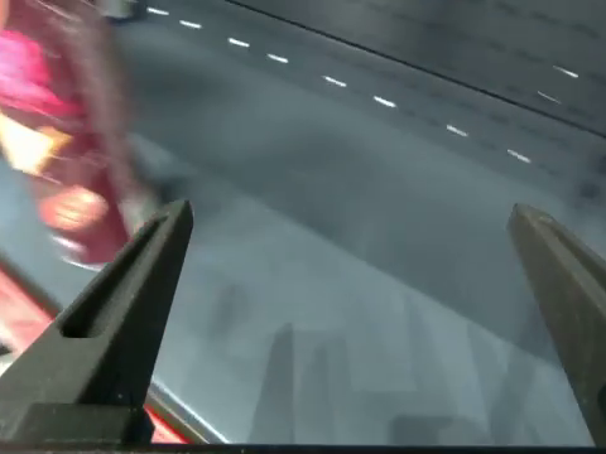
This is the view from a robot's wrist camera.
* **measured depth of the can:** 8in
